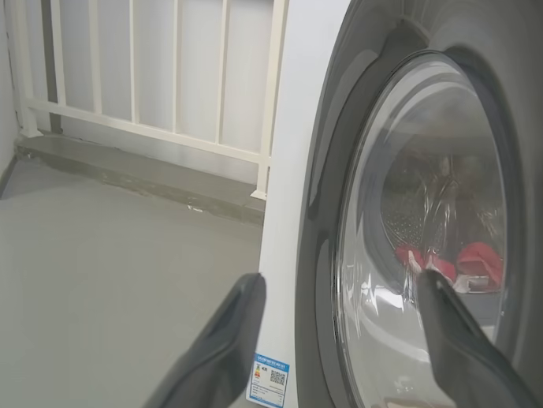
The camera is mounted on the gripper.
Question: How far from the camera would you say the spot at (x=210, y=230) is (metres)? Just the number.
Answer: 1.45

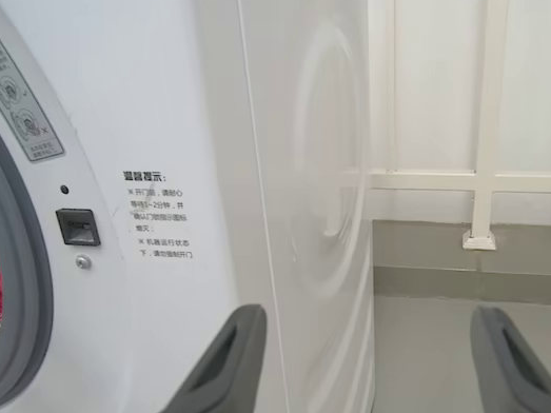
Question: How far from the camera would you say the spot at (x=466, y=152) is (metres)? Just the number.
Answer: 1.21

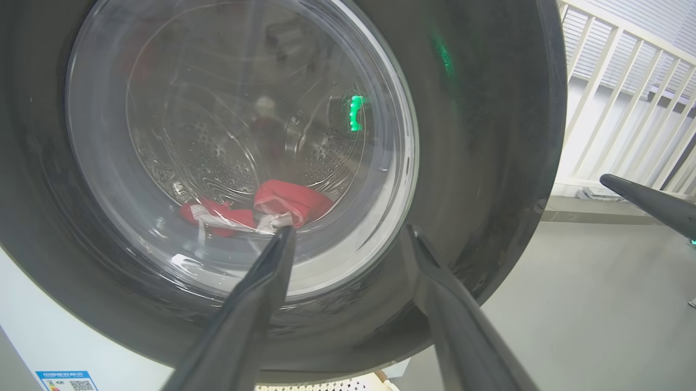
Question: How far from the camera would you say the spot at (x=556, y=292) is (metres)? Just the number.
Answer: 0.94

